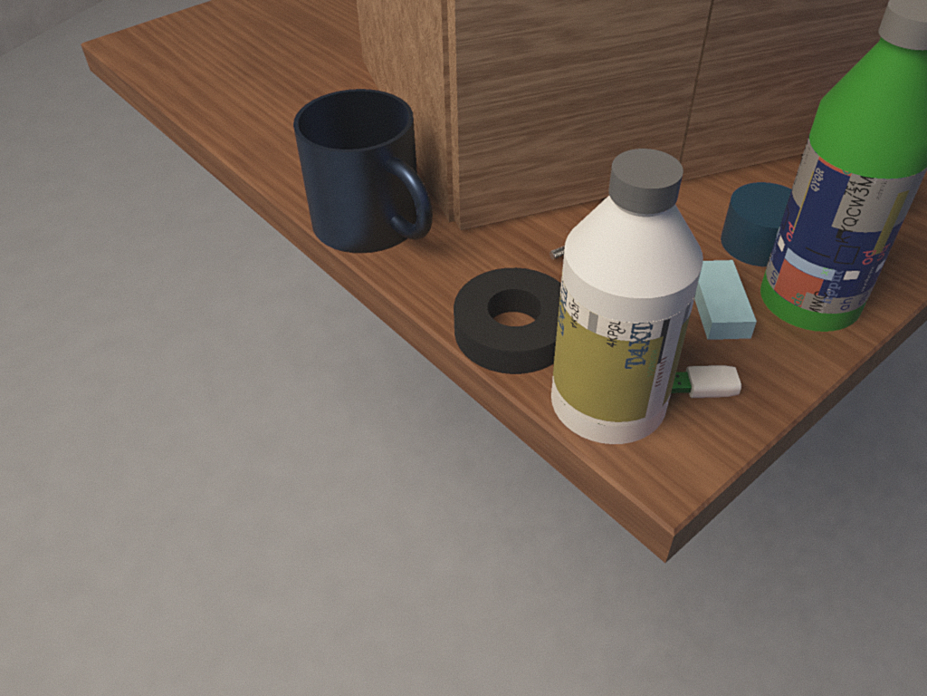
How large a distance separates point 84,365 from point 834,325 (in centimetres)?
153.7

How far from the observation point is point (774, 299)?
0.50m

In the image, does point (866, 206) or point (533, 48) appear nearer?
point (866, 206)

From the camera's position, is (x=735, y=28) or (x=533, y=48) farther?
(x=735, y=28)

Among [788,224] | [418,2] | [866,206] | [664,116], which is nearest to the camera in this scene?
[866,206]

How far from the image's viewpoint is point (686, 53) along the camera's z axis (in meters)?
0.52

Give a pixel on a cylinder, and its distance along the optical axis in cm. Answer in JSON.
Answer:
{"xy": [754, 221], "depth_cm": 51.9}

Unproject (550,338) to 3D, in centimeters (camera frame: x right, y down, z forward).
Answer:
(4.9, -0.5, 46.8)

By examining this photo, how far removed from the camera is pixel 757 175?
60.8 centimetres

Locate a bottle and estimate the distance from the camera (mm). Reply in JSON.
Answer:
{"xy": [625, 304], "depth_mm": 367}

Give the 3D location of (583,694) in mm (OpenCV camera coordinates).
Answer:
(174, 502, 1197)

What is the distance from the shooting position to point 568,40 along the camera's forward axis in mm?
490

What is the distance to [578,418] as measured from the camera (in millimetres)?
435

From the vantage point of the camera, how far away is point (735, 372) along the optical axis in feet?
1.51

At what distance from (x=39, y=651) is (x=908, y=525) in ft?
4.61

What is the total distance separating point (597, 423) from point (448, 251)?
7.08 inches

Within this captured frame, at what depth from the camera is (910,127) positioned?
400 millimetres

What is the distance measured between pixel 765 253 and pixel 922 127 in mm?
139

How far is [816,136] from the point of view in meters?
0.43
